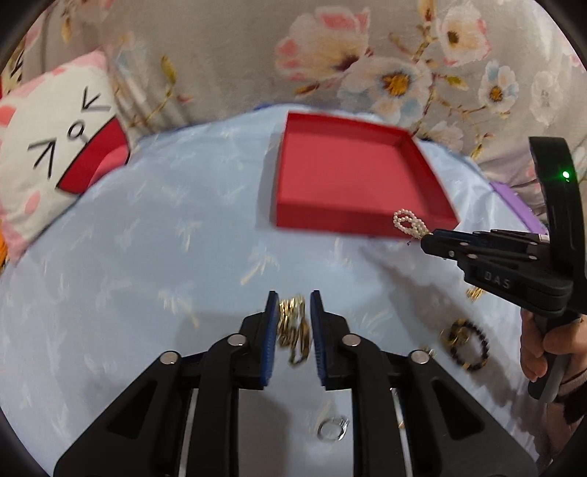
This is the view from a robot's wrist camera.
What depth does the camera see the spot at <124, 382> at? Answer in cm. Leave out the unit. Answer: 11.8
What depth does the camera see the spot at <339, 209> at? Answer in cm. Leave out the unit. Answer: 23.5
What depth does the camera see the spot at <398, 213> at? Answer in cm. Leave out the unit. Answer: 21.3
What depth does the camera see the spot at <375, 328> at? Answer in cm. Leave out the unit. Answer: 18.7
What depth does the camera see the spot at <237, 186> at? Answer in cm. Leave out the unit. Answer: 31.4
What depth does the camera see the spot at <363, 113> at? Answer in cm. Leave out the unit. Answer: 43.4
